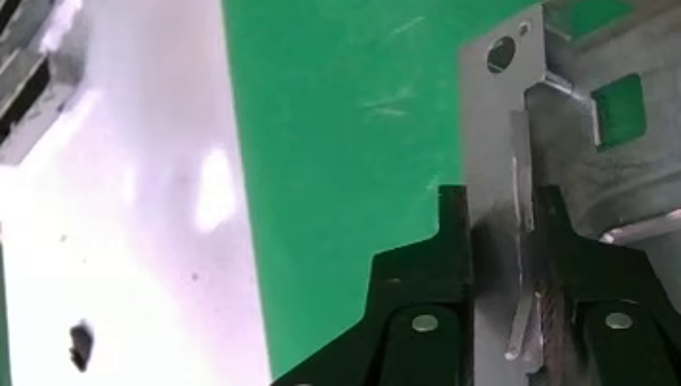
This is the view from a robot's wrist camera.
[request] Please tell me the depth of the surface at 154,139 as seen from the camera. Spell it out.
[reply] twenty-two inches
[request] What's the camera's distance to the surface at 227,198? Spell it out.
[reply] twenty inches
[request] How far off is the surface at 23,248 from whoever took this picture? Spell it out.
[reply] twenty-eight inches
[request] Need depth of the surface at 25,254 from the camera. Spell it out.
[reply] twenty-eight inches
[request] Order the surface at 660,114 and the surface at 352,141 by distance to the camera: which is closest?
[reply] the surface at 660,114
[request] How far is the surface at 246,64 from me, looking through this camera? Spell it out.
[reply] twelve inches
